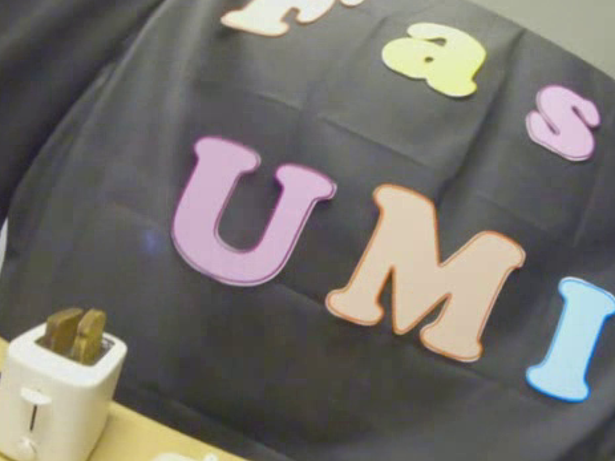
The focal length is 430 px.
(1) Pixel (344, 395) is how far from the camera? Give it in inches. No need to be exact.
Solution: About 32 inches.
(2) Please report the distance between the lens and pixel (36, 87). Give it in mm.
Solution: About 806 millimetres.
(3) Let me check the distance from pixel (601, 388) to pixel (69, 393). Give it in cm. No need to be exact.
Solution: About 105 centimetres.
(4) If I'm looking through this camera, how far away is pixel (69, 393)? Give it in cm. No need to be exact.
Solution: About 42 centimetres.
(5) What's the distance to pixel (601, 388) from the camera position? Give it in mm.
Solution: About 779 millimetres.
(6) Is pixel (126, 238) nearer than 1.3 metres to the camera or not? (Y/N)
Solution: Y.
